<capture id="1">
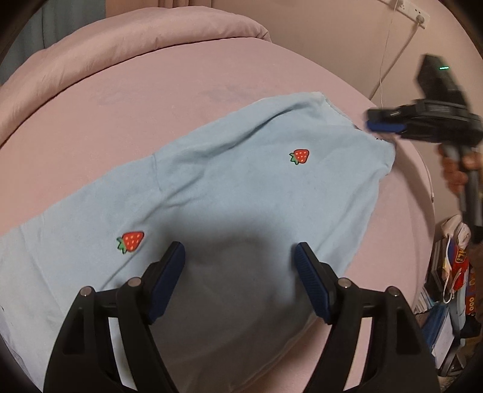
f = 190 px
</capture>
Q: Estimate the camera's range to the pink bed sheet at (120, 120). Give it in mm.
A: 150 mm
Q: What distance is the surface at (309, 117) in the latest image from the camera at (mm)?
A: 186 mm
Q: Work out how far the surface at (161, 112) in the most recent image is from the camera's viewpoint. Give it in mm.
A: 163 mm
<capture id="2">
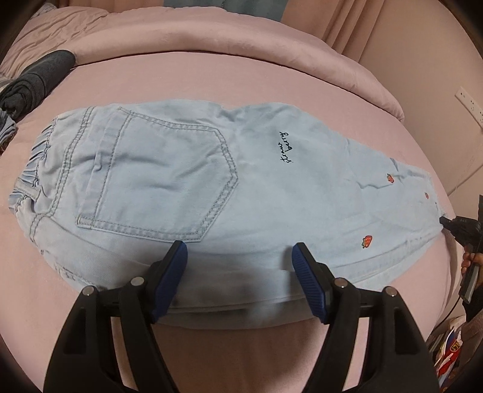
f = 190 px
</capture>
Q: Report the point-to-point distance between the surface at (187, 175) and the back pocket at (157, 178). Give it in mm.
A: 22 mm
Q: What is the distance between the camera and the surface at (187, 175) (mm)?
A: 126 mm
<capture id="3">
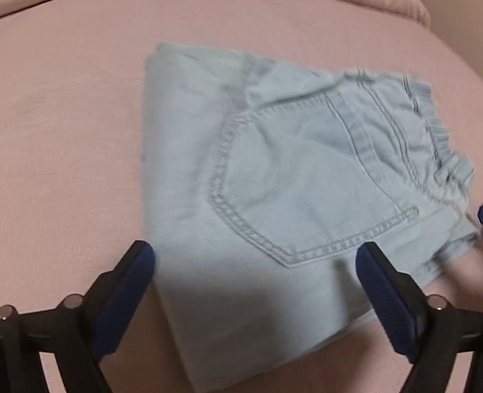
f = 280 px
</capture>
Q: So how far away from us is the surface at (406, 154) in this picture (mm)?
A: 173 mm
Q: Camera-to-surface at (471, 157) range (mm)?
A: 234 mm
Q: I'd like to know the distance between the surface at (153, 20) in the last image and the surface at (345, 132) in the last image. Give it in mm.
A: 254 mm
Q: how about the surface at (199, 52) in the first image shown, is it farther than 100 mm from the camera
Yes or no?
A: Yes
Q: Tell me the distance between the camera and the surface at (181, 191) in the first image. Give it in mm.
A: 125 mm
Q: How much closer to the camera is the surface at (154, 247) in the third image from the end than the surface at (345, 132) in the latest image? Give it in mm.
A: 65 mm
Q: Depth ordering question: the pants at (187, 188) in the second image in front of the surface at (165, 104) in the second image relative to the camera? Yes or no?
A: Yes
